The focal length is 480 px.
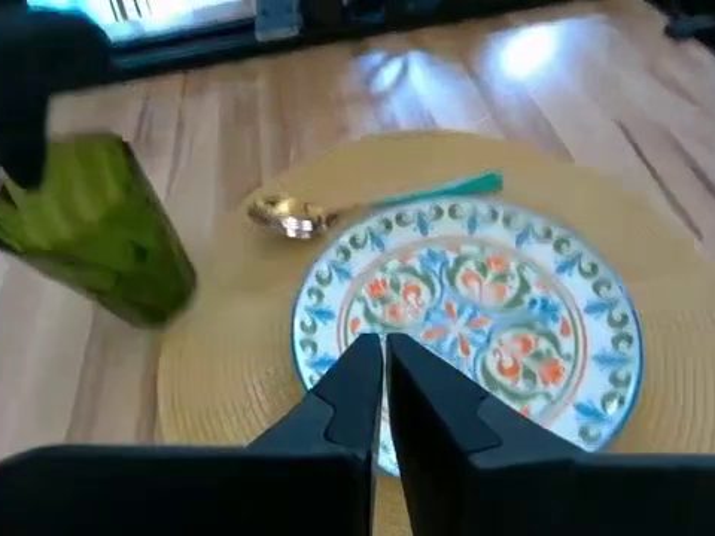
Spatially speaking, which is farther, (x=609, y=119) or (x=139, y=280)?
(x=609, y=119)

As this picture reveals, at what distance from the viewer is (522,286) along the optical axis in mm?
312

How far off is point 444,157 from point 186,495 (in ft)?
1.288

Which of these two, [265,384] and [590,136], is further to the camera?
[590,136]

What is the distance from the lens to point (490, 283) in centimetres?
31.7

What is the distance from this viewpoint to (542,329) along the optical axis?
0.291 meters

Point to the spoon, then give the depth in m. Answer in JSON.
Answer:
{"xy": [294, 218], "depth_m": 0.359}

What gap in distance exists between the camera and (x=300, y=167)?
0.415 m

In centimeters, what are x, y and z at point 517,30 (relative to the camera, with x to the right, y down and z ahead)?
(16.8, -24.9, 51.1)

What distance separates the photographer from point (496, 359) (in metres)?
0.283

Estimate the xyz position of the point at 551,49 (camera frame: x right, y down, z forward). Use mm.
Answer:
(192, -216, 484)

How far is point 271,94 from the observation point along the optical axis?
19.36 inches

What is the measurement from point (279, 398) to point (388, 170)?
207 millimetres

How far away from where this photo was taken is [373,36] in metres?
0.537

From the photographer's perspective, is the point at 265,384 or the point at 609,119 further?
the point at 609,119

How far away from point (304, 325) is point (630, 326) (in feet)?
0.622

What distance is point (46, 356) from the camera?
325mm

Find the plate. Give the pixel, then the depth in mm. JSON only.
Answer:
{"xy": [471, 311], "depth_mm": 306}

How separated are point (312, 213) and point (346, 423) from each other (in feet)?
1.022
